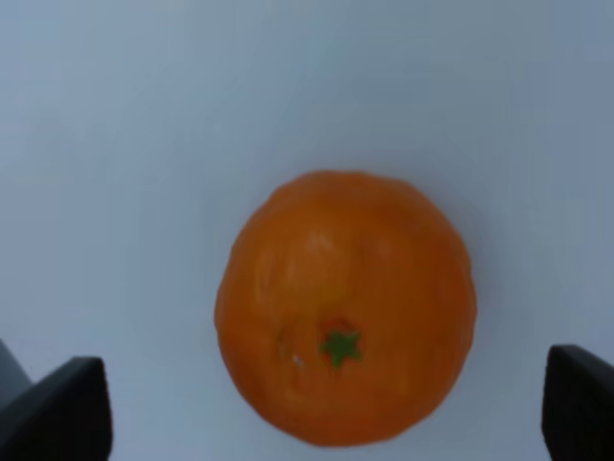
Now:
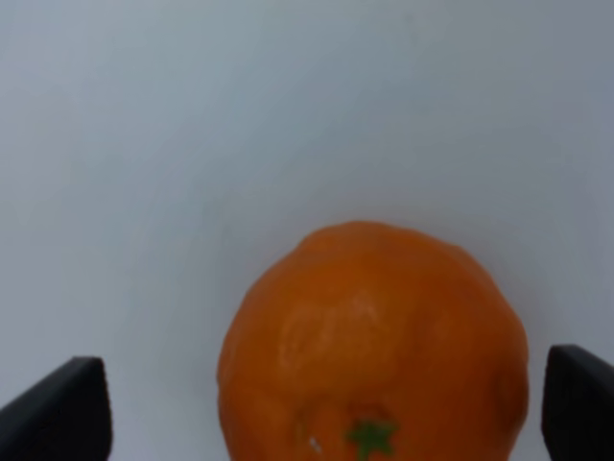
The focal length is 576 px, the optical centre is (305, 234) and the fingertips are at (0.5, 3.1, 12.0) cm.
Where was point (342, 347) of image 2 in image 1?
[304, 275]
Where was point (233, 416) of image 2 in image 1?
[230, 348]
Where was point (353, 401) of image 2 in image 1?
[321, 319]
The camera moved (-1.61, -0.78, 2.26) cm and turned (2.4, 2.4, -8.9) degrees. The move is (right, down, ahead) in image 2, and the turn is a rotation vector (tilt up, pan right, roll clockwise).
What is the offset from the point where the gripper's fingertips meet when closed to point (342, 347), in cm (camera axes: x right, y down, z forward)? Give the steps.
Match in image 1: (304, 275)
Lens distortion: small
Without the rotation = (304, 275) rotated by (-2.4, -2.4, 8.9) degrees = (272, 297)
Parallax in x = 272 - 342 = -70 px
Pixels from centre = 272 - 305 = -33 px
Depth = (focal length · move right - pixels from centre · move ahead) / parallax = (576 · (-1.61) - (-33) · 2.26) / (-70) = (-927.36 - (-74.58)) / (-70) = -852.78 / (-70) = 12.2 cm
Right of the camera = (x - centre x) · depth / focal length = (342 - 305) · 12.2 / 576 = 0.8 cm
Down from the camera = (y - centre y) · depth / focal length = (347 - 234) · 12.2 / 576 = 2.4 cm
Offset = (right, down, depth) - fingertips = (0.8, 2.4, 12.2) - (0.5, 3.1, 12.0) = (0.3, -0.7, 0.2) cm
Would the fingertips close on that exact spot? yes
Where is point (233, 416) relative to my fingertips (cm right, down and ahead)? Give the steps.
Match in image 1: (230, 348)
Lens distortion: small
Without the rotation = (230, 348) rotated by (-2.4, -2.4, 8.9) degrees = (186, 359)
Parallax in y = 359 - 416 = -57 px
Pixels from centre = 359 - 234 = 125 px
Depth = (focal length · move down - pixels from centre · move ahead) / parallax = (576 · (-0.78) - 125 · 2.26) / (-57) = (-449.28 - 282.5) / (-57) = -731.78 / (-57) = 12.8 cm
Right of the camera = (x - centre x) · depth / focal length = (233 - 305) · 12.8 / 576 = -1.6 cm
Down from the camera = (y - centre y) · depth / focal length = (416 - 234) · 12.8 / 576 = 4.0 cm
Offset = (right, down, depth) - fingertips = (-1.6, 4.0, 12.8) - (0.5, 3.1, 12.0) = (-2.1, 0.9, 0.8) cm
Would the fingertips close on that exact spot? maybe
